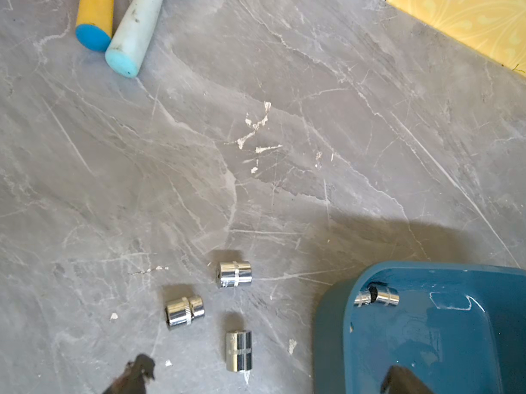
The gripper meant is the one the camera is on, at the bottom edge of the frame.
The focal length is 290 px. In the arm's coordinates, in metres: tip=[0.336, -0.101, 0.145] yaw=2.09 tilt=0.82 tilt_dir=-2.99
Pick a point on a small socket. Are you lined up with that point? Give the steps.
Small socket: at (185, 309)
Spot straight below the gripper: (198, 341)
Offset right in the image ≈ -0.014 m
Offset up in the image ≈ 0.023 m
Image right, in the arm's axes = (cos(yaw), sin(yaw)) = (cos(2.09), sin(2.09)) = (-0.496, 0.868)
Image up, in the arm's axes = (-sin(yaw), cos(yaw)) = (-0.868, -0.496)
Move = offset right * image right + offset up * image up = -0.014 * (-0.496, 0.868) + 0.023 * (-0.868, -0.496) = (-0.013, -0.024) m
New position = tip + move = (0.336, -0.101) + (-0.013, -0.024) = (0.323, -0.125) m
Length of the move = sqrt((-0.013)^2 + (-0.024)^2) = 0.027 m
Lined up (within 0.02 m)? 0.027 >= 0.02, so no
